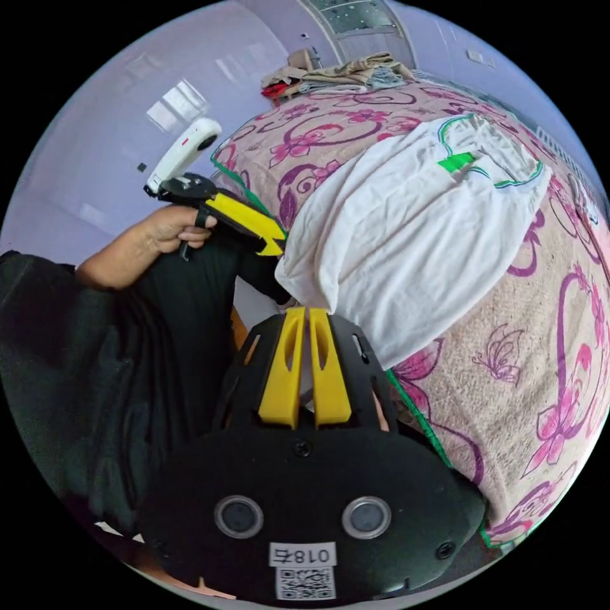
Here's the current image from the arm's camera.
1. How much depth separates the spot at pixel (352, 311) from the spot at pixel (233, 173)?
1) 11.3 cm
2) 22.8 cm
2
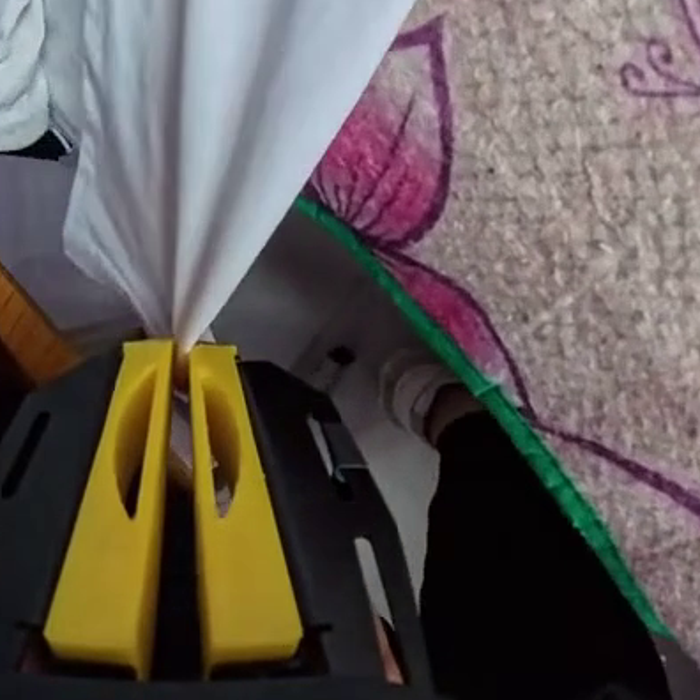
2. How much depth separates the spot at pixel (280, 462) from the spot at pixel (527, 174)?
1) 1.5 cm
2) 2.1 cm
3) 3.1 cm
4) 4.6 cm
3
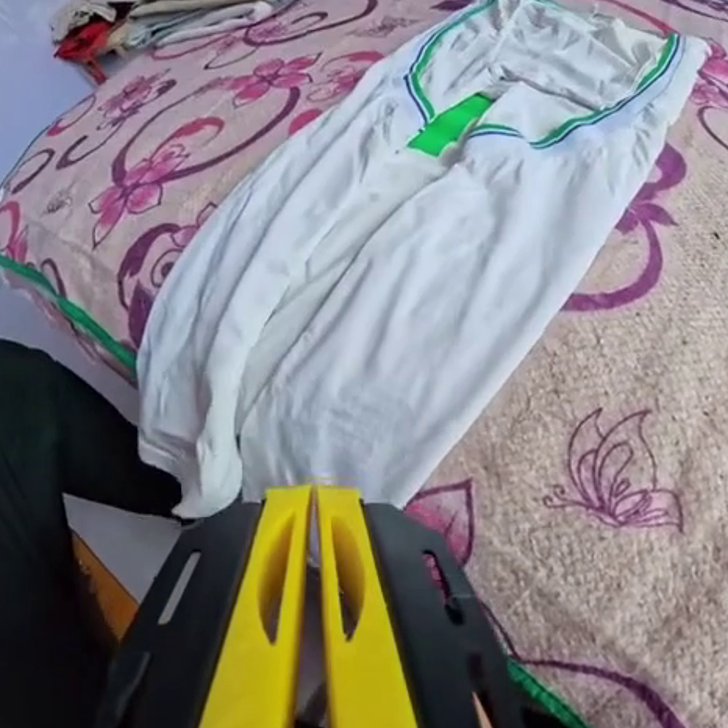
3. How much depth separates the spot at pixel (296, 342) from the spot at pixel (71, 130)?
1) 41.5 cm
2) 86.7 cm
1
